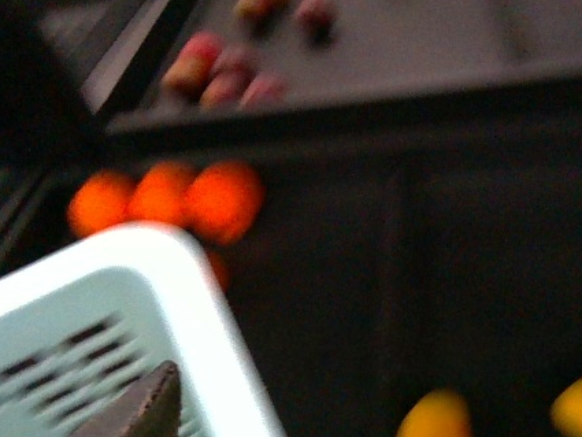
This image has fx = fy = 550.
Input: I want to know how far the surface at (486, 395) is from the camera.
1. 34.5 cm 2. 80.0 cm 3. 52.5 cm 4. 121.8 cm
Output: 3.
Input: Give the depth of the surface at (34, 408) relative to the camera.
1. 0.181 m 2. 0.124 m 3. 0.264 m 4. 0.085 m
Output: 3.
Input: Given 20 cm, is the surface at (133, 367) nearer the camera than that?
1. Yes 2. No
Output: 2.
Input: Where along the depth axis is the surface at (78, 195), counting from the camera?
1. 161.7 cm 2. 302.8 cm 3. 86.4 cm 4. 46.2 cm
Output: 3.
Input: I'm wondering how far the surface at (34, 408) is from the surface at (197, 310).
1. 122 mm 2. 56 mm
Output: 1.
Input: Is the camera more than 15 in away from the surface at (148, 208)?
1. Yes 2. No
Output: 1.
